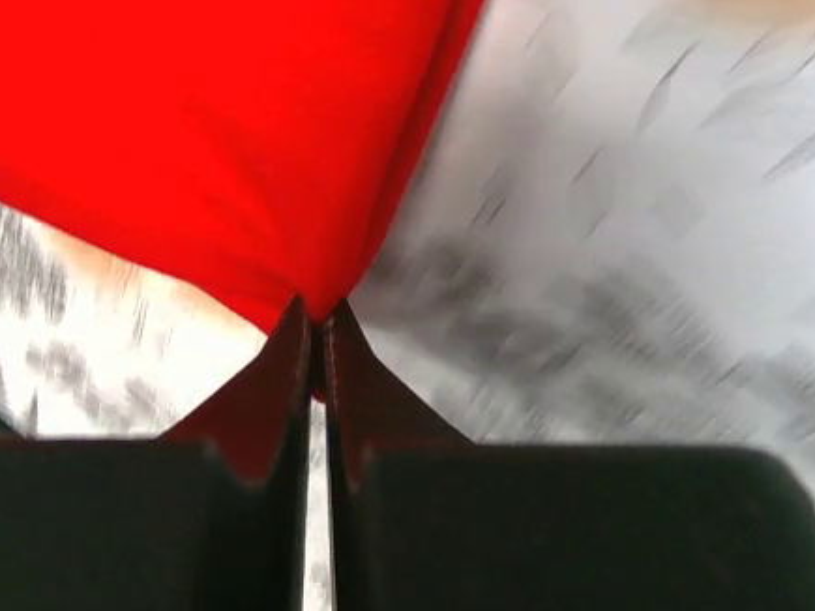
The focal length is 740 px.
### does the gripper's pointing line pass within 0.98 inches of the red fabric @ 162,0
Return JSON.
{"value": false}

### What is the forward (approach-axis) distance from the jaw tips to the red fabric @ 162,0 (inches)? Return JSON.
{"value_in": 1.7}

